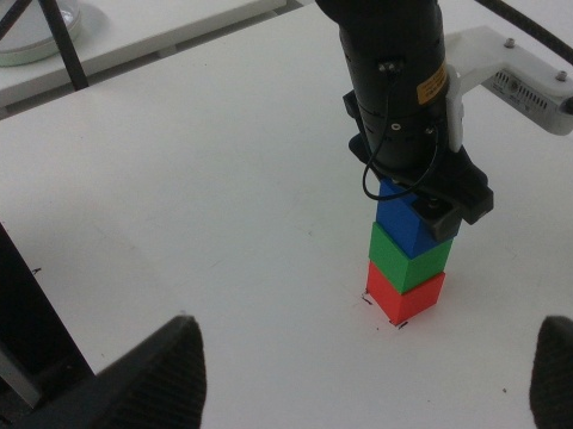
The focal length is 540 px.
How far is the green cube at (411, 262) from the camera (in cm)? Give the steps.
True size: about 6.6 cm
Endpoints: (369, 253), (442, 270)
Size in the image = sqrt((442 - 369)^2 + (270 - 253)^2) = 75 px
Depth = focal length * true size / size in the image = 540 * 6.6 / 75 = 47.5 cm
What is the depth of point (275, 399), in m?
0.452
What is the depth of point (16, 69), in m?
0.724
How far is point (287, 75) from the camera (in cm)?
76.6
